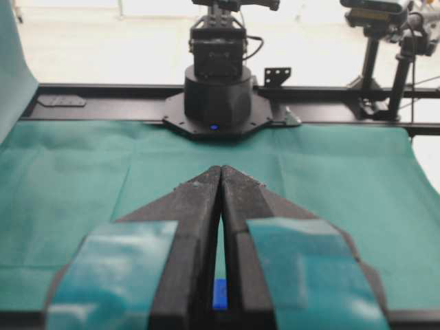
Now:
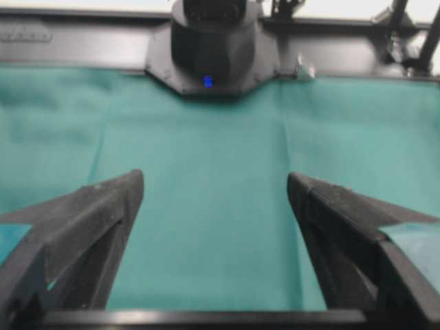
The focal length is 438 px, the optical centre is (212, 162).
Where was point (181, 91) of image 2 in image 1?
[193, 132]
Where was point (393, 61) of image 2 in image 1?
[366, 115]
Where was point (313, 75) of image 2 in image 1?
[299, 121]
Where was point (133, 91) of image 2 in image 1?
[153, 136]
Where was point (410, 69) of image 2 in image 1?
[380, 120]
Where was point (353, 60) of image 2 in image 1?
[332, 114]
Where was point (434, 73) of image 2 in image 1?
[401, 122]
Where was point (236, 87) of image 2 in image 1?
[237, 130]
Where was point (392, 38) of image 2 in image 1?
[365, 99]
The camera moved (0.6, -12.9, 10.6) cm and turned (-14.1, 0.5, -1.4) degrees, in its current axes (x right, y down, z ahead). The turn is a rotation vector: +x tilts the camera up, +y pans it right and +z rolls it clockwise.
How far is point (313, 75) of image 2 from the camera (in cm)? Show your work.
Same point in image 1: (299, 121)
Lens distortion: small
Corrected for the turn = (299, 121) rotated by (14.1, -0.5, 1.4) degrees = (302, 10)
Parallax in y = 10 - 75 = -65 px
Pixels from centre = 10 - 162 = -152 px
Depth = (focal length * move down - pixels from centre * move ahead) / parallax = (438 * (-12.9) - (-152) * 10.6) / (-65) = (-5650.2 - (-1611.2)) / (-65) = -4039 / (-65) = 62.1 cm
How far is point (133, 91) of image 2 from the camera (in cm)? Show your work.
Same point in image 1: (153, 136)
Lens distortion: small
Corrected for the turn = (153, 136) rotated by (14.1, -0.5, 1.4) degrees = (148, 22)
Parallax in y = 22 - 91 = -69 px
Pixels from centre = 22 - 162 = -140 px
Depth = (focal length * move down - pixels from centre * move ahead) / parallax = (438 * (-12.9) - (-140) * 10.6) / (-69) = (-5650.2 - (-1484)) / (-69) = -4166.2 / (-69) = 60.4 cm
